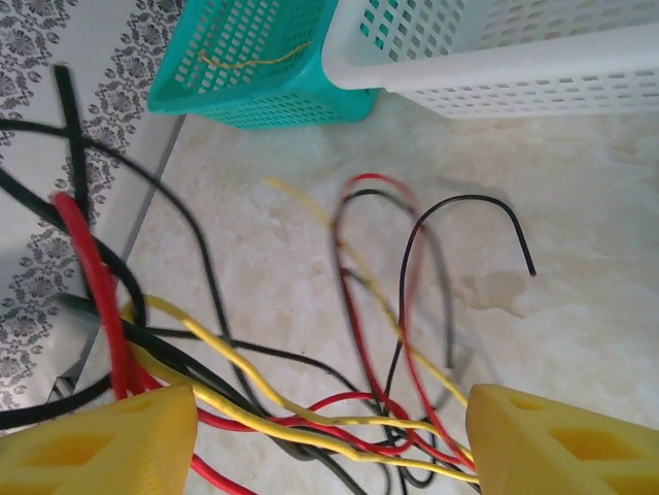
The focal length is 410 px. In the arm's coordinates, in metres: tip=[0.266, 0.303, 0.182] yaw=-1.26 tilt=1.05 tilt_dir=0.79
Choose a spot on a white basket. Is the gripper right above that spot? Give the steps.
White basket: at (470, 59)
Going straight down, the gripper lands at: (532, 421)
Offset right in the image ≈ 0.031 m, ignoring height (the point only appears left of the landing spot because of the viewpoint)
Offset up in the image ≈ 0.150 m
Image right, in the arm's axes = (cos(yaw), sin(yaw)) = (cos(-1.26), sin(-1.26)) = (0.306, -0.952)
Image up, in the arm's axes = (-sin(yaw), cos(yaw)) = (0.952, 0.306)
Move = offset right × image right + offset up × image up = 0.031 × (0.306, -0.952) + 0.150 × (0.952, 0.306) = (0.152, 0.016) m
New position = tip + move = (0.266, 0.303) + (0.152, 0.016) = (0.418, 0.319) m
Distance to move = √(0.152² + 0.016²) = 0.153 m
Lined up (within 0.02 m)? 0.153 ≥ 0.02, so no
